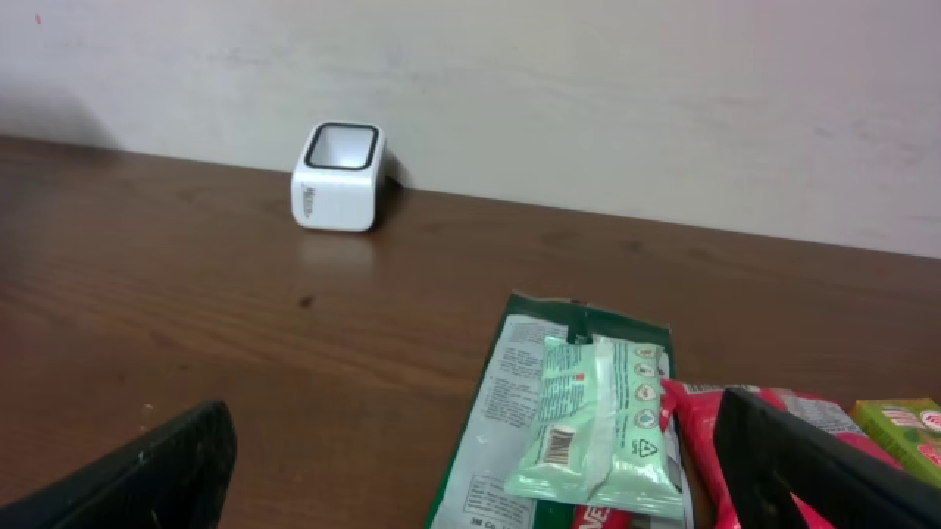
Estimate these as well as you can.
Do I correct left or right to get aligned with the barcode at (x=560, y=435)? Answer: right
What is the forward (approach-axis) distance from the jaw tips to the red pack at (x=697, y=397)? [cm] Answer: ~17.1 cm
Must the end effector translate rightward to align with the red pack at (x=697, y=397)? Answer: yes
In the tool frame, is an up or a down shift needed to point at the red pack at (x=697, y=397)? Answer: down
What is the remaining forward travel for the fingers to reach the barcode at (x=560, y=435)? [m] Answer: ~0.130 m
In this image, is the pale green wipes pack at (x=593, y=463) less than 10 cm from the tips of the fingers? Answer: no
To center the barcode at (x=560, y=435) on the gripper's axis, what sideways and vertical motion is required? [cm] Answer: right: 5.2 cm; down: 12.7 cm
